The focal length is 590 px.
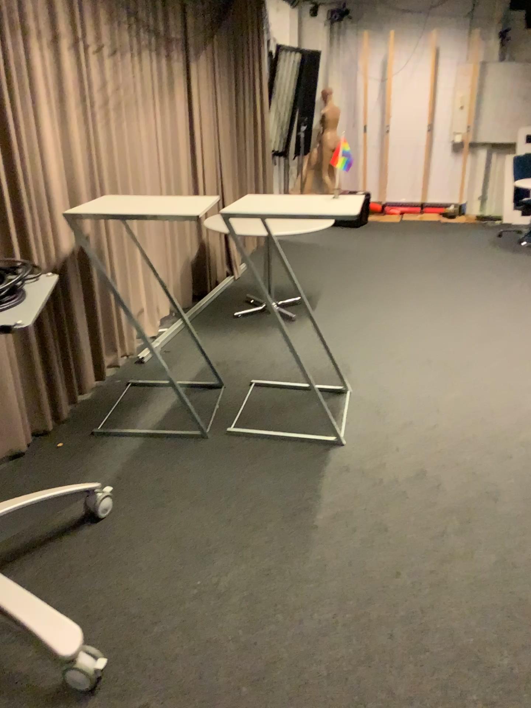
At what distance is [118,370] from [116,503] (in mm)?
1338

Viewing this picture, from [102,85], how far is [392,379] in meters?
2.34

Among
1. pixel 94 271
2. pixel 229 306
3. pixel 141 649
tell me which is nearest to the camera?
pixel 141 649

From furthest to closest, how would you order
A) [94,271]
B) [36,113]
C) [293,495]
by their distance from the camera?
1. [94,271]
2. [36,113]
3. [293,495]

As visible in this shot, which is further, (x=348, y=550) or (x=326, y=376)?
(x=326, y=376)

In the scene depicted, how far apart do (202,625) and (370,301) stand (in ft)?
11.3

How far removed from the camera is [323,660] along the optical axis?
1.71 meters

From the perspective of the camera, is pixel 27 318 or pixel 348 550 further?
pixel 348 550

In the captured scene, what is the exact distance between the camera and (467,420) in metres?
3.02

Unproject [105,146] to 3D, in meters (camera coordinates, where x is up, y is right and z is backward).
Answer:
(1.13, -0.90, -3.31)

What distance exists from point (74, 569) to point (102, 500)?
300 mm

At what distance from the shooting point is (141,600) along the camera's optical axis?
6.35 feet

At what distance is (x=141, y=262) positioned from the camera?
388 cm

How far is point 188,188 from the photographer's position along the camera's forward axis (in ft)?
15.1

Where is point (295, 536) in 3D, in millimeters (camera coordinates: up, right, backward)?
(-720, 120, -2217)

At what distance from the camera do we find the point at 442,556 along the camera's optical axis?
83.0 inches

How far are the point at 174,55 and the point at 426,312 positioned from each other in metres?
2.65

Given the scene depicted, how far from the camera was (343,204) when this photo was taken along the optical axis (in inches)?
96.3

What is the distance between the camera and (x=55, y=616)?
1.66m

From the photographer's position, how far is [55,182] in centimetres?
289

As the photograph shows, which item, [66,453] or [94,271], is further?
[94,271]

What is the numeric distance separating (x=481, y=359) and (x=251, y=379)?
1478mm

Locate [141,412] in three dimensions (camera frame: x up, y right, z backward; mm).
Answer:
(-352, -660, -3137)
